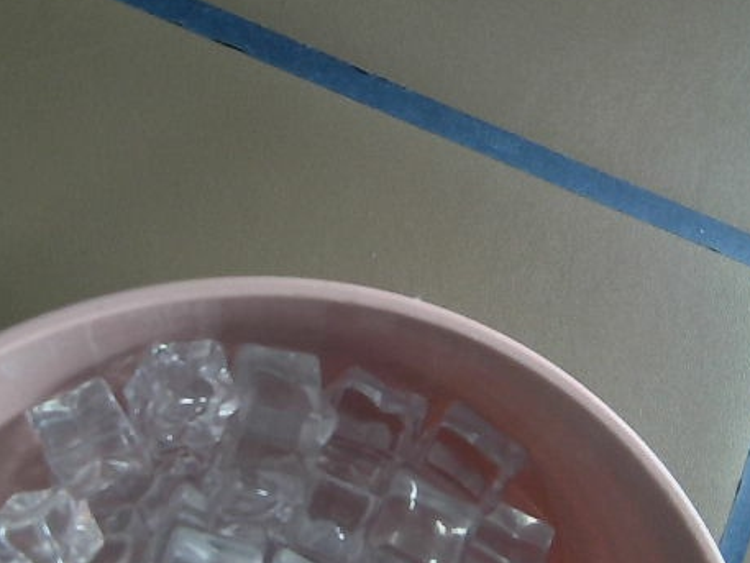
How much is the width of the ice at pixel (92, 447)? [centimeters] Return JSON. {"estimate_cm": 2.0}
